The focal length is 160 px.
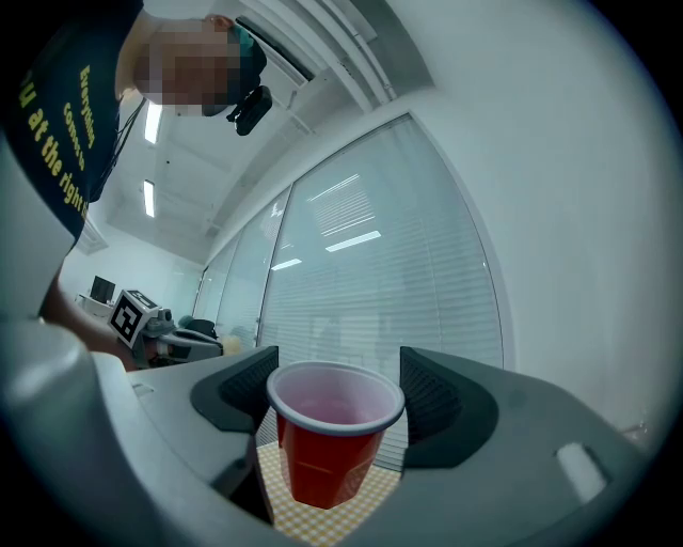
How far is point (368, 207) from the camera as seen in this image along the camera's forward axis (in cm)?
68.4

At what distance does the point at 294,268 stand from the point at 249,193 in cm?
272.1

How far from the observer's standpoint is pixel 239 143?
5.906ft

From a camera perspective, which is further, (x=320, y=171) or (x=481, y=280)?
(x=320, y=171)

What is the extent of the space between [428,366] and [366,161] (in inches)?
40.01

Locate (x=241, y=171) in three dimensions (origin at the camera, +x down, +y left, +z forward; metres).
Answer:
(-1.712, 1.695, 2.233)

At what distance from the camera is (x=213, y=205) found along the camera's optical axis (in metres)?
2.823

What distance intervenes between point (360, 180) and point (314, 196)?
1.190ft

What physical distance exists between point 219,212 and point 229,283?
2622mm

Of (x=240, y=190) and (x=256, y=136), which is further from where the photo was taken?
(x=240, y=190)

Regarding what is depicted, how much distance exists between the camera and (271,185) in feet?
5.884

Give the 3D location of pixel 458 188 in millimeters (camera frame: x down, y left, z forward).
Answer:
(-288, -403, 450)

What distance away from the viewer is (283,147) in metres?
2.025

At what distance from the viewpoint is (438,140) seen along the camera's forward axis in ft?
1.770

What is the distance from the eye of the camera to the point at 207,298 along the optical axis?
7.209ft

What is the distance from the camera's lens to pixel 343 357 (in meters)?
0.524

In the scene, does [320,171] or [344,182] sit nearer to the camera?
[344,182]

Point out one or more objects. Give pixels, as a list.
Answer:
- cup (326, 450)
